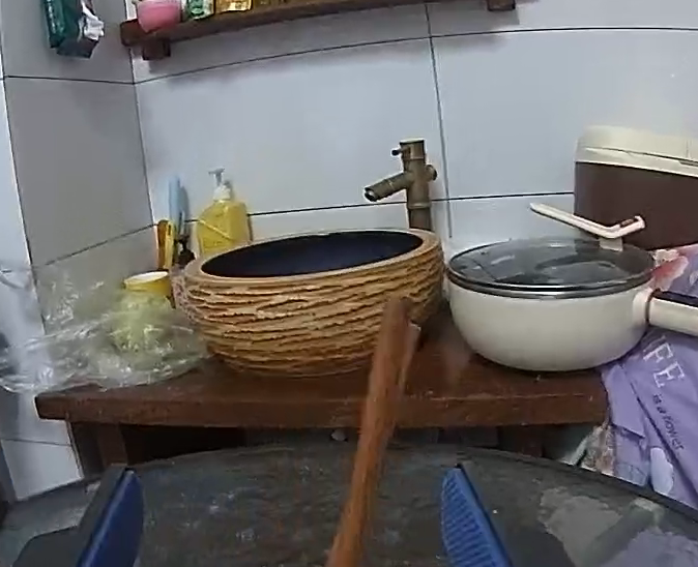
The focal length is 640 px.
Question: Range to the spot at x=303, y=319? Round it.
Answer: 79 cm

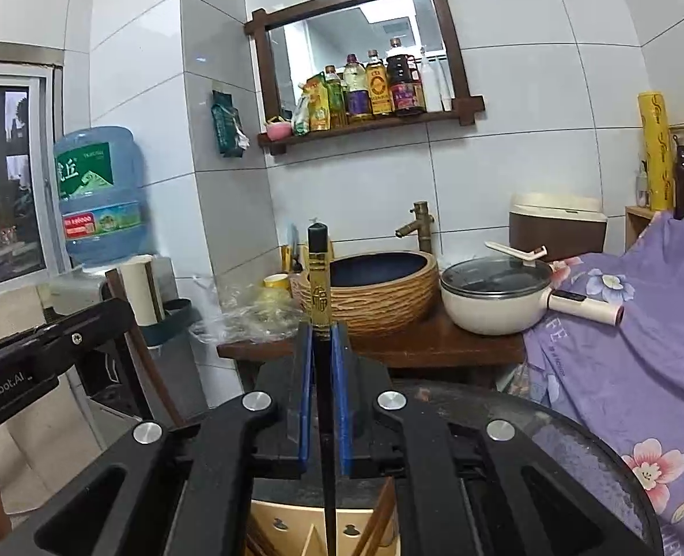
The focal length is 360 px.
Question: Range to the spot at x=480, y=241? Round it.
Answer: 110 cm

